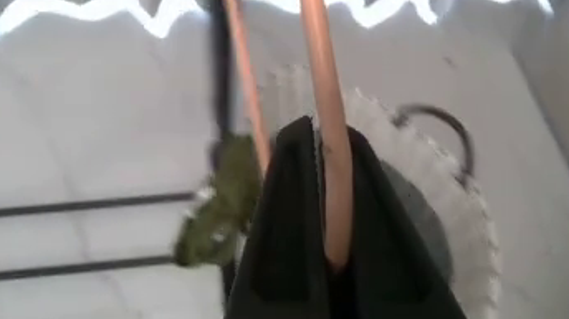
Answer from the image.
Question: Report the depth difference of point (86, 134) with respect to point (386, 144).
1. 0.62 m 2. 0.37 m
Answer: 2.

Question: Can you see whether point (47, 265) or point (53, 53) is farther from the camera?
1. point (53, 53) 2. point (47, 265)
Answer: 1.

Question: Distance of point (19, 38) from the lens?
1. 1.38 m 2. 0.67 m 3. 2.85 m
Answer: 1.

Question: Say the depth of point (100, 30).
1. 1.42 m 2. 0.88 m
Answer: 1.

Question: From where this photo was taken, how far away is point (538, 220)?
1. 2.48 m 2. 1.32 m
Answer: 2.

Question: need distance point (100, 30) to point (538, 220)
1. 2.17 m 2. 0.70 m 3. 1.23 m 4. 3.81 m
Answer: 3.

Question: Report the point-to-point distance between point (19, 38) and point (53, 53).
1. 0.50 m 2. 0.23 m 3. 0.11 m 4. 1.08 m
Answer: 3.

